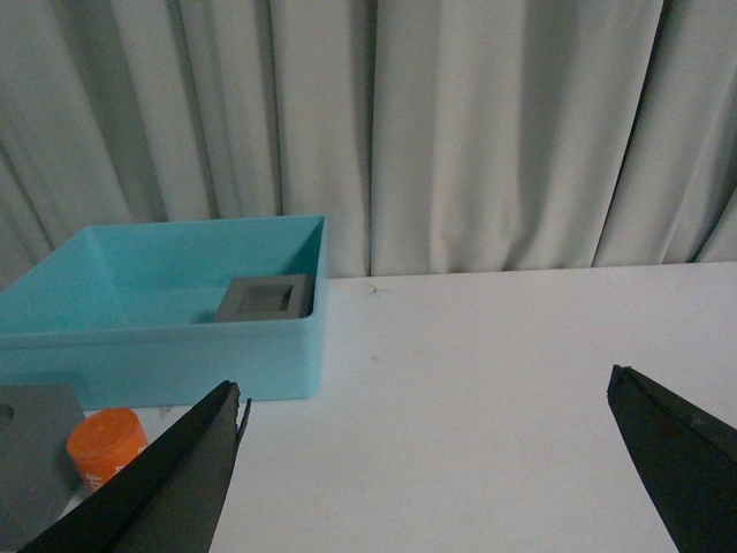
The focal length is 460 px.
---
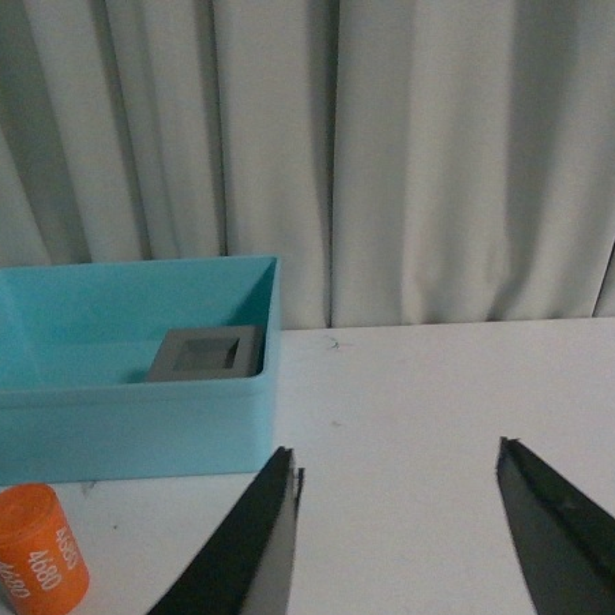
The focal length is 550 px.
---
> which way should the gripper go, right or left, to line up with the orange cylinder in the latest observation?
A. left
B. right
A.
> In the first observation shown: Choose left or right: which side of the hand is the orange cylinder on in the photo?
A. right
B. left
B.
